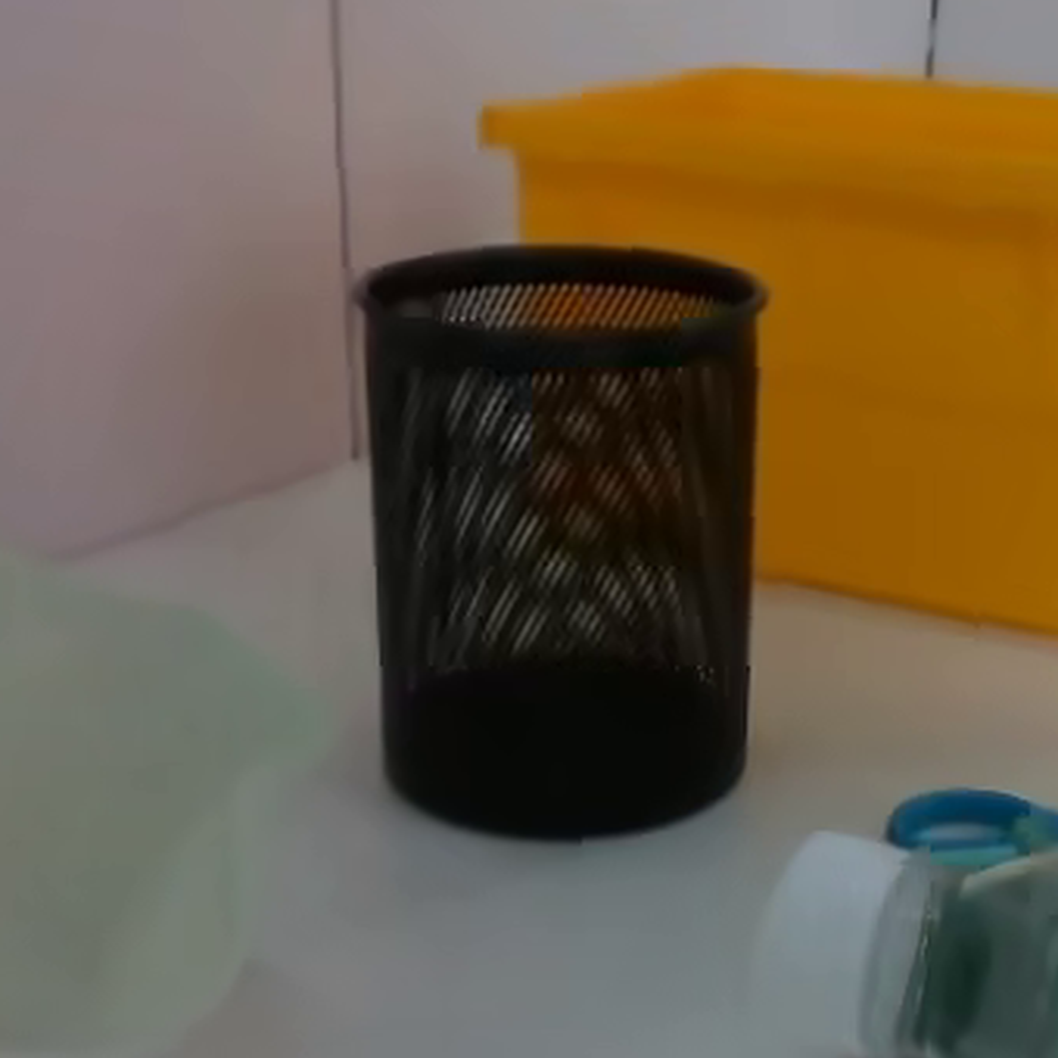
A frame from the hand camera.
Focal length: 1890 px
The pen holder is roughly 7.6 centimeters across.
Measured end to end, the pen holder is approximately 13.0 centimeters.
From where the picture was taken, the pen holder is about 36.1 centimeters away.
